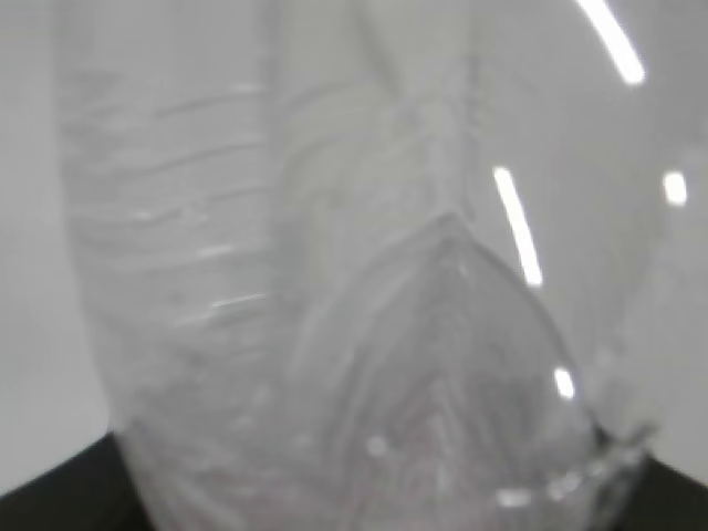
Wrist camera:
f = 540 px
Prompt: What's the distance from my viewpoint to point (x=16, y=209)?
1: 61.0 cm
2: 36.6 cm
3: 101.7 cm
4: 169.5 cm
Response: 2

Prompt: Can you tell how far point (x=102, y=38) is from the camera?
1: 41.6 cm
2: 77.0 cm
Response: 1

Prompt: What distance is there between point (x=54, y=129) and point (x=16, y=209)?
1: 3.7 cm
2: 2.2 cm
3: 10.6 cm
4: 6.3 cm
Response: 4

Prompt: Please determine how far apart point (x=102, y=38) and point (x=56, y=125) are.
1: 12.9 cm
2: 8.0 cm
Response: 2

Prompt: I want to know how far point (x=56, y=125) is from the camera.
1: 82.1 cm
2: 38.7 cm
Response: 2

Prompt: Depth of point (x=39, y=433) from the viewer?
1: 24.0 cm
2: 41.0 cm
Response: 2

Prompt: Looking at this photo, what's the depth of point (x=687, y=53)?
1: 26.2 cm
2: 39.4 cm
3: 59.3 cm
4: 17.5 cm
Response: 2

